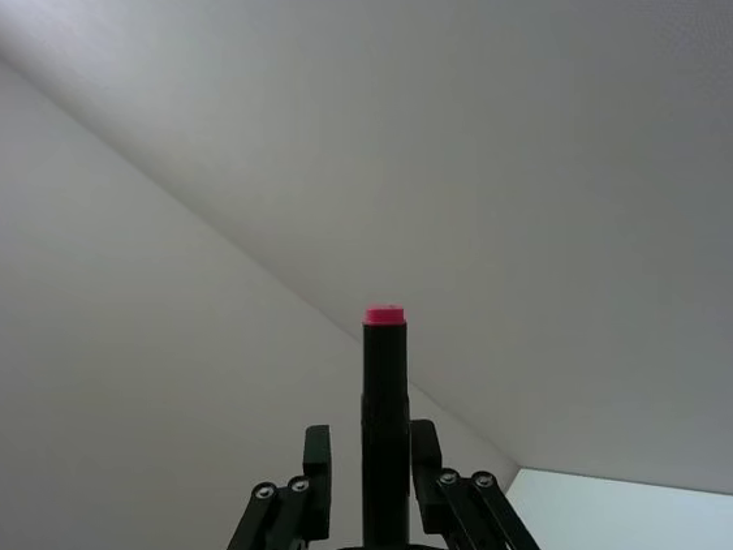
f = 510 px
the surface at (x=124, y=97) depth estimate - 0.643m.
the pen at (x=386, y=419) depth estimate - 0.153m.
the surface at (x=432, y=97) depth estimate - 0.307m.
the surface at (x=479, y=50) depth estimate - 0.257m.
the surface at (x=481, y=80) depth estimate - 0.272m.
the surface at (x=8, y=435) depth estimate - 0.727m.
